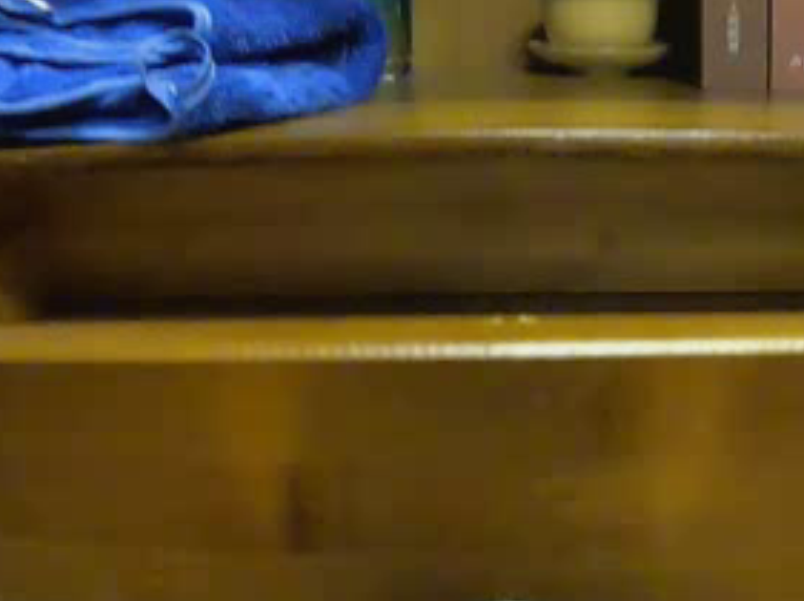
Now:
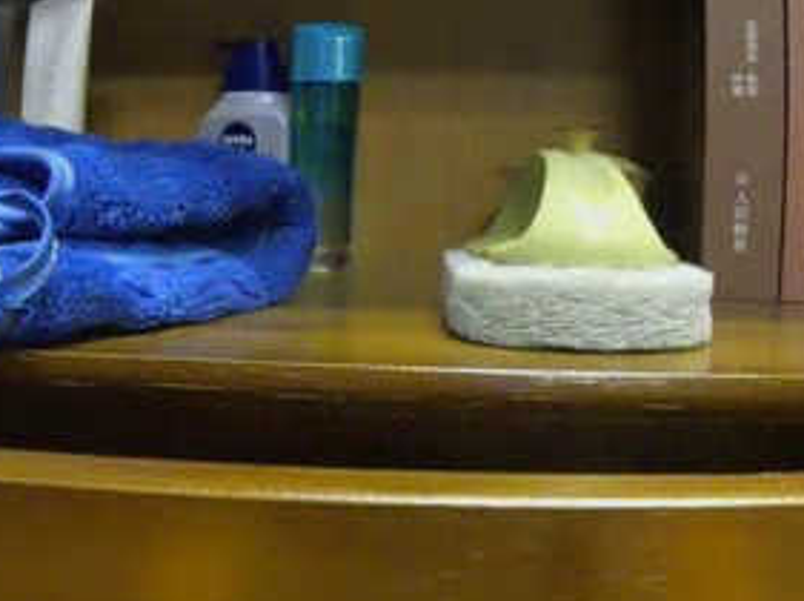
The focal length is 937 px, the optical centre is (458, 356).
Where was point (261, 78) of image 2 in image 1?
out of view
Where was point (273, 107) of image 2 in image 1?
out of view
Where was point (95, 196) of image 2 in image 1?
[227, 30]
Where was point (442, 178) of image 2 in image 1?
out of view
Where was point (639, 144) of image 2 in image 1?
out of view
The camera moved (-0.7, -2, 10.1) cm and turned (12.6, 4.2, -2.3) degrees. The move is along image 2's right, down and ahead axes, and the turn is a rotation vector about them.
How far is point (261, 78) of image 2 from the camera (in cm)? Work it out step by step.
Match in image 1: out of view, so can't triangulate
Depth by eye ≈ 48.2 cm
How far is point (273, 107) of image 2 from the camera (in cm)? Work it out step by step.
Match in image 1: out of view, so can't triangulate
Depth by eye ≈ 47.8 cm
